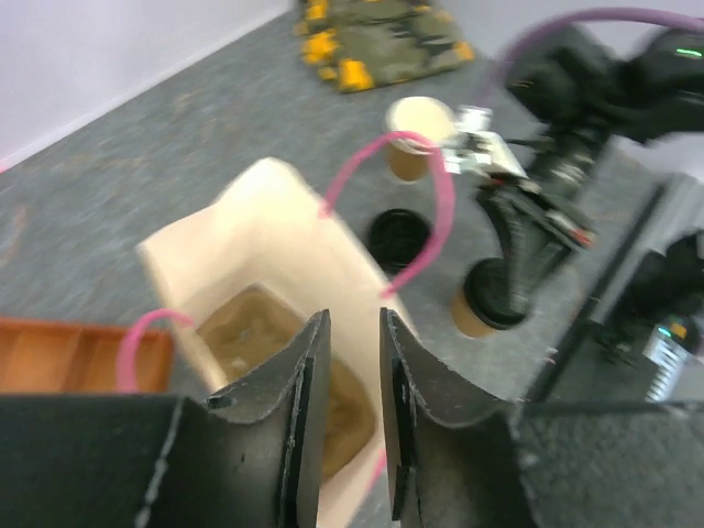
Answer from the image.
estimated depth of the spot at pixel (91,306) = 0.515 meters.
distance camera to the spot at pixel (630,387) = 0.572 meters.
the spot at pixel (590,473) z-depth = 0.030 meters.
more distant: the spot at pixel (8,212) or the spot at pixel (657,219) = The spot at pixel (657,219).
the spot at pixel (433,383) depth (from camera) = 0.084 meters.
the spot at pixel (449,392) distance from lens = 0.079 meters.
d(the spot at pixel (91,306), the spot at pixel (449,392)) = 0.552 meters.
